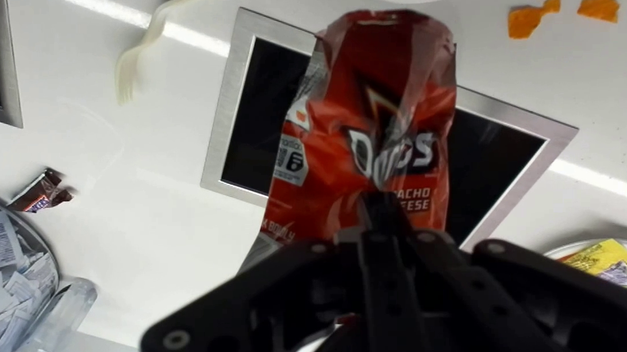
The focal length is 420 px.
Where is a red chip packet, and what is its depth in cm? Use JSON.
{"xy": [371, 113], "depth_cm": 15.5}
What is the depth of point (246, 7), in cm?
31.8
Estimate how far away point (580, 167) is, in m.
0.36
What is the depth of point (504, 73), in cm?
31.9
